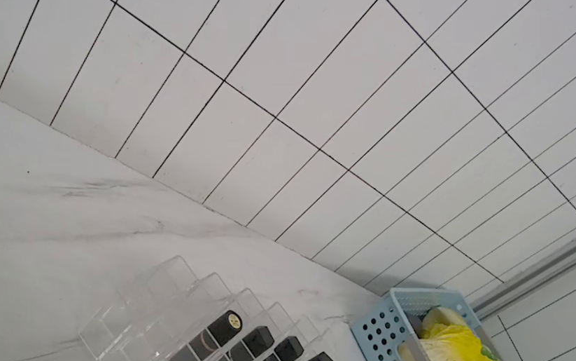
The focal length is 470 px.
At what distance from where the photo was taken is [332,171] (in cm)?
63.9

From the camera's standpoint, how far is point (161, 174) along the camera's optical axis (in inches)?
22.28

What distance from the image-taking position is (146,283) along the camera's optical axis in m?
0.44

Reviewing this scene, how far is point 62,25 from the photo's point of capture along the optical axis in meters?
0.44

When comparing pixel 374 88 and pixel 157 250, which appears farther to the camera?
pixel 374 88

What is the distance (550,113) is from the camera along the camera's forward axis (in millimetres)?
670

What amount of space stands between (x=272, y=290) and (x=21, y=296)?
0.33 metres

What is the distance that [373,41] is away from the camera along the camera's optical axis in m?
0.55

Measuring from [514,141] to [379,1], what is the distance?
0.958 feet

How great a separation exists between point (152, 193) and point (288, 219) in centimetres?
21.1

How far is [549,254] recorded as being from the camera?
86.9 cm

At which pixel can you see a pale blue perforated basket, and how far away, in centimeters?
(392, 350), 61.0 centimeters

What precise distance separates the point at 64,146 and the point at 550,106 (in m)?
0.59

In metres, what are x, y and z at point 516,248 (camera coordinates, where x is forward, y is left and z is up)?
(0.838, -0.374, -0.114)

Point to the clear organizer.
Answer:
(136, 322)

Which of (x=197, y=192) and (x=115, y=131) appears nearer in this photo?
(x=115, y=131)

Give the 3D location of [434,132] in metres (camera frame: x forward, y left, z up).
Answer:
(0.643, -0.179, 0.050)

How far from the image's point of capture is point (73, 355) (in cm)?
32.6
